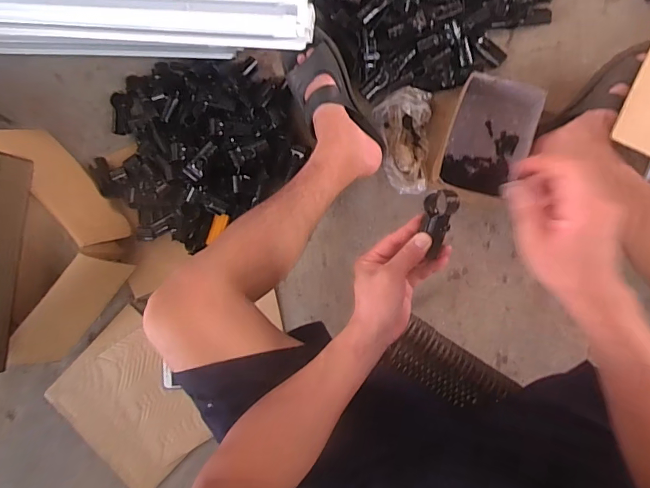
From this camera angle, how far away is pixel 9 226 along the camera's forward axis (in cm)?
80.5

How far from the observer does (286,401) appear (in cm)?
50.2

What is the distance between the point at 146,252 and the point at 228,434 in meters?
0.526

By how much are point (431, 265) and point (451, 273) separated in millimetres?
323

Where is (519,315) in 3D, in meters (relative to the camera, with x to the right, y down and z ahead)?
(0.368, 0.136, 0.815)

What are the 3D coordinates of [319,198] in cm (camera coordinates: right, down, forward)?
(-0.8, -7.4, 70.1)

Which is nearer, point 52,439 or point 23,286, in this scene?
point 23,286

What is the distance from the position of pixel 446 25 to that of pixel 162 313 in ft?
2.221

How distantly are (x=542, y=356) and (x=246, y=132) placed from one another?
2.310 ft

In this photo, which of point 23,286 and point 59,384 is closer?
point 23,286

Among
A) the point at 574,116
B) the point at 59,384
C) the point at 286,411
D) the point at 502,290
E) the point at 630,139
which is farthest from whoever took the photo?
the point at 59,384

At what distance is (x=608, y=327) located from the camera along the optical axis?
39.6 cm

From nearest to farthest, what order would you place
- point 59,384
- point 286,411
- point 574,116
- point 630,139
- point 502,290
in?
point 286,411, point 630,139, point 574,116, point 502,290, point 59,384

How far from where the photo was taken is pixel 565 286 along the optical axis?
0.399 m

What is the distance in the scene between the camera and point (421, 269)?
0.536m

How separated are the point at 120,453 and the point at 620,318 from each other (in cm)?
103.4

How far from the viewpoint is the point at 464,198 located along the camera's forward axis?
811 millimetres

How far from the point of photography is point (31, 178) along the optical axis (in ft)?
2.659

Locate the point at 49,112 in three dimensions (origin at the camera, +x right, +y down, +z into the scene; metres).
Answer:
(-0.707, -0.338, 1.105)

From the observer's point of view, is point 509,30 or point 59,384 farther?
point 59,384

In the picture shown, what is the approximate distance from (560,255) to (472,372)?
0.307m

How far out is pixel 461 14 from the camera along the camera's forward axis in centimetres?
77.5

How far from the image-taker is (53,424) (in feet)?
3.420
